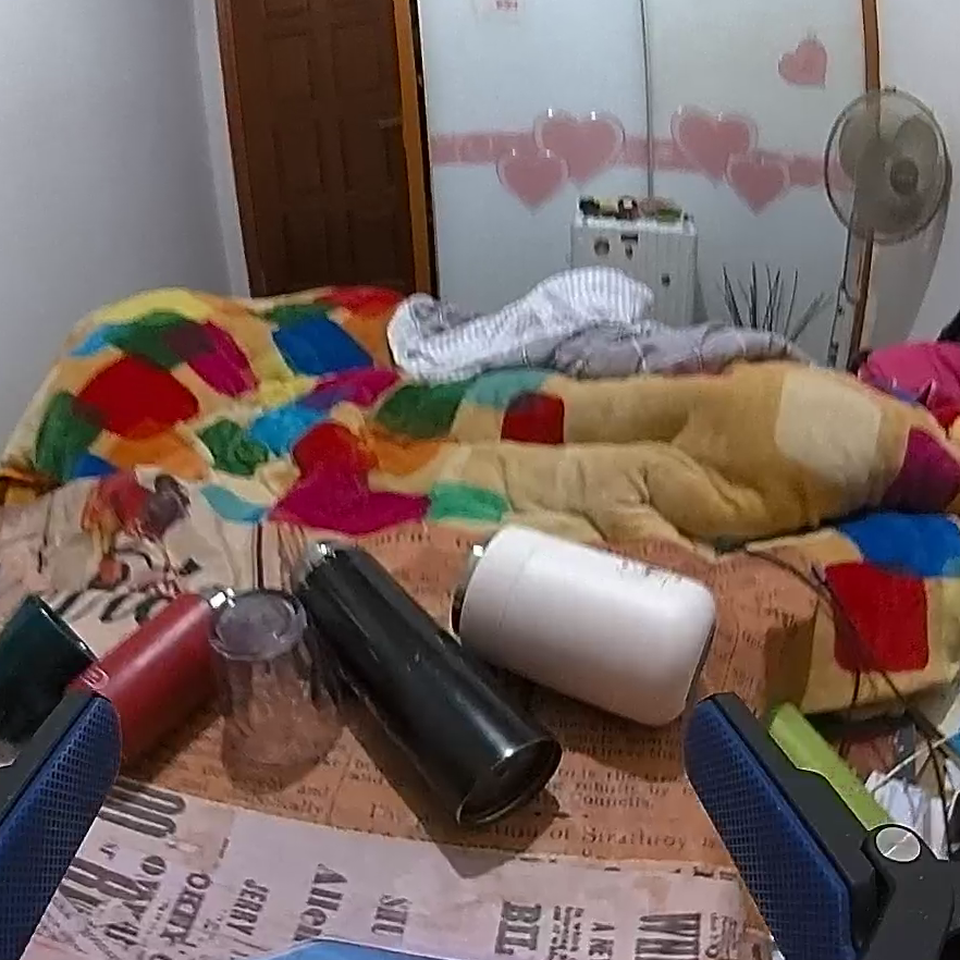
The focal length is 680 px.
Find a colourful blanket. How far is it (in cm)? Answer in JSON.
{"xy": [274, 403], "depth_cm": 98.7}
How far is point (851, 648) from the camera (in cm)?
48.8
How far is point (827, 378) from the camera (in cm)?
62.2
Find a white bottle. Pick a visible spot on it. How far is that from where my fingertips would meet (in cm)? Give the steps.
Where the fingertips would meet: pixel (400, 697), depth ≈ 12.9 cm
White bottle: pixel (607, 629), depth ≈ 32.7 cm
Ahead = object depth - fingertip depth = 32.7 - 12.9 = 19.8 cm
Right of the fingertips ≈ 10.7 cm
Down from the fingertips ≈ 2.3 cm
Total distance = sqrt(ahead^2 + right^2 + down^2) = sqrt(19.8^2 + 10.7^2 + 2.3^2) = 22.6 cm
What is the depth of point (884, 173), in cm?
118.3
